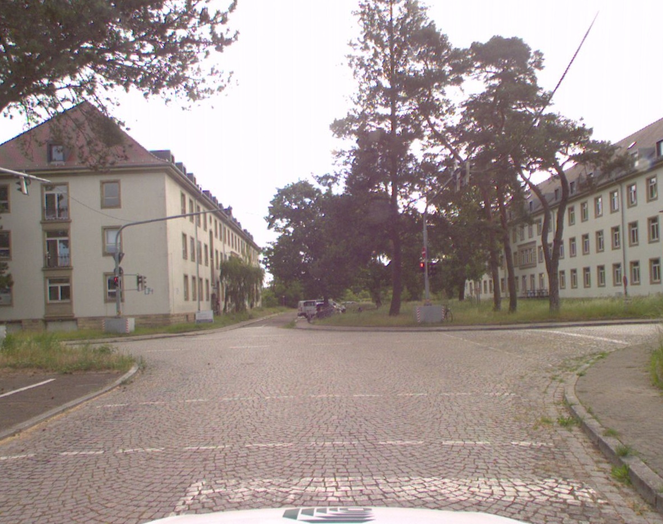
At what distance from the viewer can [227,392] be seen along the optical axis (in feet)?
30.5

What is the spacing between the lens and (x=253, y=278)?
59.3 m

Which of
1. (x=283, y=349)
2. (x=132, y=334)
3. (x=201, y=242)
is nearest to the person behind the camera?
(x=283, y=349)

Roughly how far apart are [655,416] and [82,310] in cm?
4065

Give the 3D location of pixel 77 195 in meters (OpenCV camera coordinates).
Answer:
(-19.12, -4.85, 40.84)

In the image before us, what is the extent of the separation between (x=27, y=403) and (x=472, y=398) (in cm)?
732

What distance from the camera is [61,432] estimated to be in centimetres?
689

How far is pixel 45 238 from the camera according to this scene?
40671mm

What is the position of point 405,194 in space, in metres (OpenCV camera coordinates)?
(5.08, -4.55, 38.84)

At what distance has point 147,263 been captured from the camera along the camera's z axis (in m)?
40.6

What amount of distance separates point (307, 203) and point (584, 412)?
44.2m

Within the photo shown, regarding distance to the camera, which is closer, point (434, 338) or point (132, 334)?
point (434, 338)

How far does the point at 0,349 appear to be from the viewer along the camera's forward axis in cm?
1585

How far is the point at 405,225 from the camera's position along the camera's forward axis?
111ft

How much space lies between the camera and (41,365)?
42.3ft

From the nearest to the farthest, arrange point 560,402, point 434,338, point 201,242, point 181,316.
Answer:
point 560,402
point 434,338
point 181,316
point 201,242

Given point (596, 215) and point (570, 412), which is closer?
point (570, 412)

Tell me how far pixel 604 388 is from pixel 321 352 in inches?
354

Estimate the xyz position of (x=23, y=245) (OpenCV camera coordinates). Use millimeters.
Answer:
(-23156, -1164, 40461)

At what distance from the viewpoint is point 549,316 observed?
2851 centimetres

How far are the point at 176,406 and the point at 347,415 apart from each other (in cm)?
282

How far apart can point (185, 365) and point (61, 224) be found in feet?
104

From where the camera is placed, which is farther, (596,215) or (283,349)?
(596,215)
